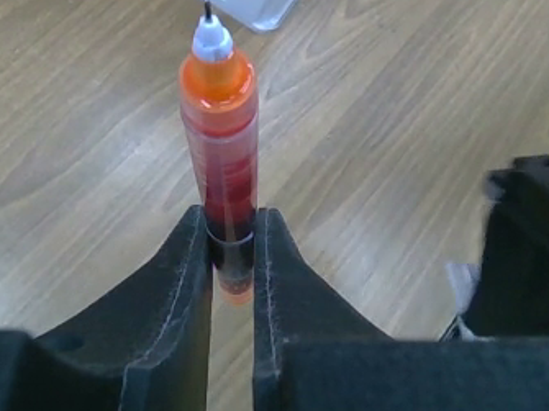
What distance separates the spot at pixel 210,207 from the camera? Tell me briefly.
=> The depth is 11.5 cm.
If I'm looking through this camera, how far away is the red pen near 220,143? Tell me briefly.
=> The camera is 9.0 cm from the red pen near 220,143.
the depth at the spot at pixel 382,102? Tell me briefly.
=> Depth: 43.7 cm.
